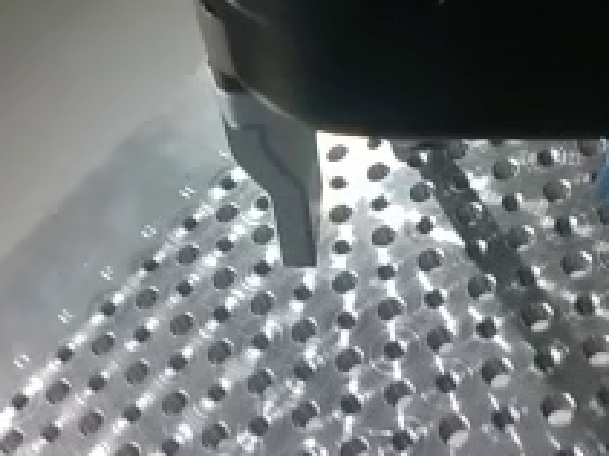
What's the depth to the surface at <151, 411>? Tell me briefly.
In camera coordinates, the surface at <151, 411> has a depth of 10.9 inches.

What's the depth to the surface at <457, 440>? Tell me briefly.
In camera coordinates, the surface at <457, 440> has a depth of 9.1 inches.

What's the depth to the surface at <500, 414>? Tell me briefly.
In camera coordinates, the surface at <500, 414> has a depth of 9.1 inches.

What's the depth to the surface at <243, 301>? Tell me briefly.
In camera coordinates, the surface at <243, 301> has a depth of 11.4 inches.

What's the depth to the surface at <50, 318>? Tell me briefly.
In camera coordinates, the surface at <50, 318> has a depth of 12.6 inches.

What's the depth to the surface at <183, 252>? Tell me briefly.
In camera coordinates, the surface at <183, 252> has a depth of 12.4 inches.

